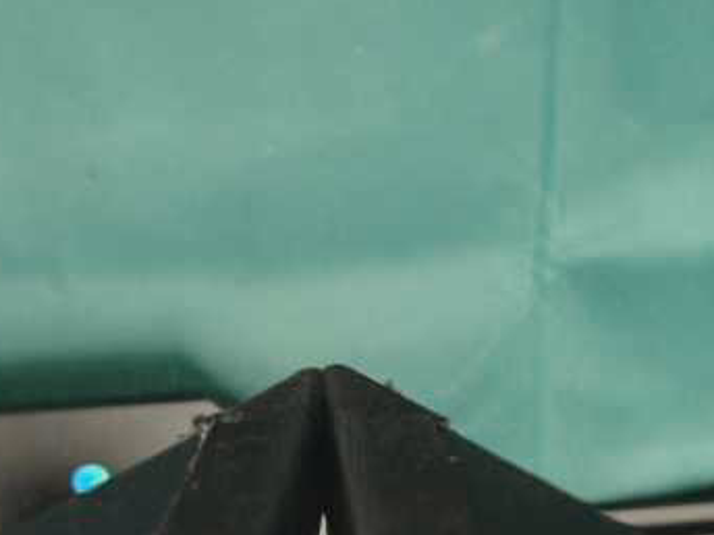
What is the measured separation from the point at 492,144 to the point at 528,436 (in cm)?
8.5

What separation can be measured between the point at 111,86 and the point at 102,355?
0.072 meters

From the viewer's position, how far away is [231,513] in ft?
0.262

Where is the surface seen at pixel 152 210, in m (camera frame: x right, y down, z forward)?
(-0.053, -0.015, 0.352)

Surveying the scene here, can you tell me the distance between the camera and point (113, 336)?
1.178 feet

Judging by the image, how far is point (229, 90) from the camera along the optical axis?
347mm

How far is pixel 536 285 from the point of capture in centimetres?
37.5

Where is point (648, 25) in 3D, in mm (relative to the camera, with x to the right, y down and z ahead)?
(77, -63, 360)

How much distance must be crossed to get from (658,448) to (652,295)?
0.047m

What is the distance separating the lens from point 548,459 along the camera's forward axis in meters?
0.387

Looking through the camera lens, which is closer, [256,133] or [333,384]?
[333,384]

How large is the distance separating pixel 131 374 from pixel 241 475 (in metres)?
0.281

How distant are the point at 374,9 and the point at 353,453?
0.876 feet

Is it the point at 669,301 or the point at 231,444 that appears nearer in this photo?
the point at 231,444

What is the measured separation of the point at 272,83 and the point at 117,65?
0.130 feet

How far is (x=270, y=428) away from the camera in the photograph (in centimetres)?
9.9

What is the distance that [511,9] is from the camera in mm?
354

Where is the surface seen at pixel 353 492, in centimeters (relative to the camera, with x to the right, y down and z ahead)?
(0.0, 1.4, 8.4)

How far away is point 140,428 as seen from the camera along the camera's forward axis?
0.347 m

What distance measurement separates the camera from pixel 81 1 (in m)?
0.336

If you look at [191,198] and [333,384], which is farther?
[191,198]
